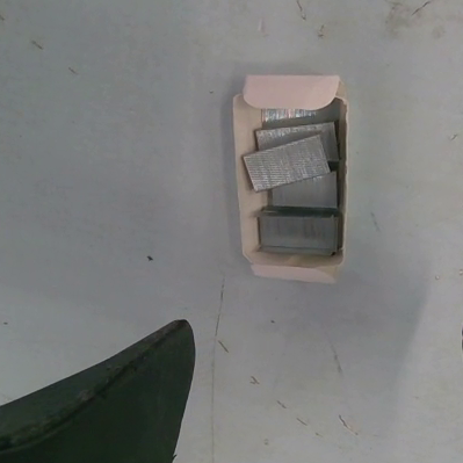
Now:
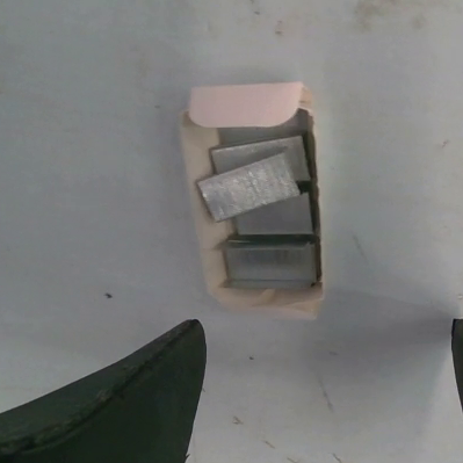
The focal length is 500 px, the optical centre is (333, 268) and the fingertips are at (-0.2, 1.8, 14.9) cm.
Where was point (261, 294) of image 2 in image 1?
[288, 259]
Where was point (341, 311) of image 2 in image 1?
[357, 279]
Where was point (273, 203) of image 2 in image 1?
[306, 179]
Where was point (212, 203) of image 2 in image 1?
[254, 176]
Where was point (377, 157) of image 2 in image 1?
[397, 144]
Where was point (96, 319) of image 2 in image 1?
[137, 280]
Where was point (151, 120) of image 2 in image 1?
[204, 103]
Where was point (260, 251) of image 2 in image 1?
[290, 221]
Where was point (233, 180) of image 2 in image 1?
[274, 156]
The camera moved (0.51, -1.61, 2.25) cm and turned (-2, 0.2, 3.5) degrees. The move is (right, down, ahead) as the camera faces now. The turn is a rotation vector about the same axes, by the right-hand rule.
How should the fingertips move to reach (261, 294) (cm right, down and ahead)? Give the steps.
Same point in image 1: (288, 259)
Lens distortion: small
Without the rotation = (288, 259) rotated by (2, -0.2, -3.5) degrees = (285, 244)
Shift in y = 244 - 294 = -50 px
Pixels from centre = 244 - 268 = -24 px
Depth = (focal length × move down - pixels from centre × move ahead) / shift = (500 × (-1.61) - (-24) × 2.25) / (-50) = (-805 - (-54)) / (-50) = -751 / (-50) = 15.0 cm
Right of the camera = (x - centre x) × depth / focal length = (261 - 333) × 15.0 / 500 = -2.2 cm
Down from the camera = (y - centre y) × depth / focal length = (294 - 268) × 15.0 / 500 = 0.8 cm
From the fingertips = (right, down, depth) - fingertips = (-2.2, 0.8, 15.0) - (-0.2, 1.8, 14.9) = (-2.0, -1.0, 0.1) cm
Between the fingers? maybe
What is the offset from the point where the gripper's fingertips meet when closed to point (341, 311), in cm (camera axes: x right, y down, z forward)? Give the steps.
Same point in image 1: (357, 279)
Lens distortion: small
Without the rotation = (357, 279) rotated by (2, -0.2, -3.5) degrees = (355, 260)
Shift in y = 260 - 311 = -51 px
Pixels from centre = 260 - 268 = -8 px
Depth = (focal length × move down - pixels from centre × move ahead) / shift = (500 × (-1.61) - (-8) × 2.25) / (-51) = (-805 - (-18)) / (-51) = -787 / (-51) = 15.4 cm
Right of the camera = (x - centre x) × depth / focal length = (341 - 333) × 15.4 / 500 = 0.2 cm
Down from the camera = (y - centre y) × depth / focal length = (311 - 268) × 15.4 / 500 = 1.3 cm
From the fingertips = (right, down, depth) - fingertips = (0.2, 1.3, 15.4) - (-0.2, 1.8, 14.9) = (0.4, -0.5, 0.5) cm
Between the fingers? maybe
